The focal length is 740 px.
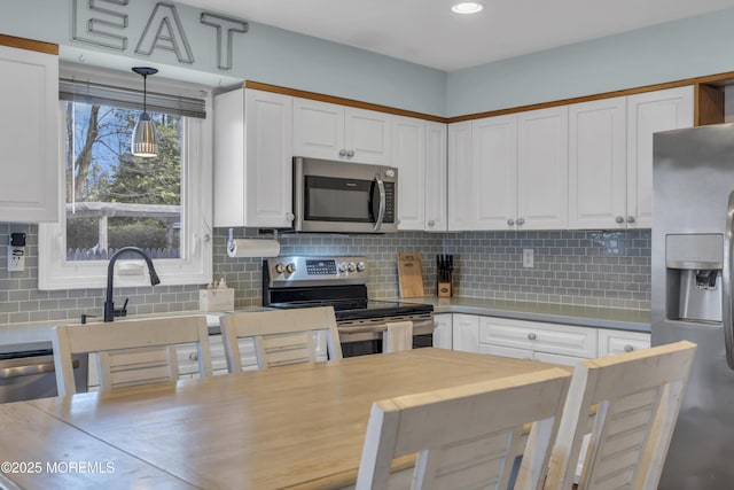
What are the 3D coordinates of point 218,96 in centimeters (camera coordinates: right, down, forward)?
(-83, -82, 413)

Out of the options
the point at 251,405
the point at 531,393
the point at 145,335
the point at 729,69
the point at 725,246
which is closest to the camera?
the point at 531,393

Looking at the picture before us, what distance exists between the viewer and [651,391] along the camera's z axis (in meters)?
1.59

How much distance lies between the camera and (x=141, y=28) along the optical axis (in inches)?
138

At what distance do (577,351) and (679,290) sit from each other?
0.74 meters

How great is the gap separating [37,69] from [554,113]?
2.82m

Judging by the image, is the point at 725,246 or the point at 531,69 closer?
the point at 725,246

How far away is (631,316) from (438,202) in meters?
1.49

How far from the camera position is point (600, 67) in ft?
13.8

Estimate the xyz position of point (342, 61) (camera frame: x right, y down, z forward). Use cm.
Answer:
(-15, -109, 439)

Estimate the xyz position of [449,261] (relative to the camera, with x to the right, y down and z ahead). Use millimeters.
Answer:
(587, 115, 5309)

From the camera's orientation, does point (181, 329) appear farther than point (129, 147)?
No

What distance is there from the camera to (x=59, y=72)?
3.55 m

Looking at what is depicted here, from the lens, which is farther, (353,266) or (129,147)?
(353,266)

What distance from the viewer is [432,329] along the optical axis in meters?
4.42

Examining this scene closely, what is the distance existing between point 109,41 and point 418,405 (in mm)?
2967

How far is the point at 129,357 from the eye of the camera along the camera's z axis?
2176mm

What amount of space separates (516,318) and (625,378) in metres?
2.81

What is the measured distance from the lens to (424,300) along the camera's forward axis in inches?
195

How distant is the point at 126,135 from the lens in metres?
3.88

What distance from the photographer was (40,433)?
154cm

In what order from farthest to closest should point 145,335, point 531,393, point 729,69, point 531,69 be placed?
point 531,69 > point 729,69 > point 145,335 > point 531,393

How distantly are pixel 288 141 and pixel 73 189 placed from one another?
3.76 feet
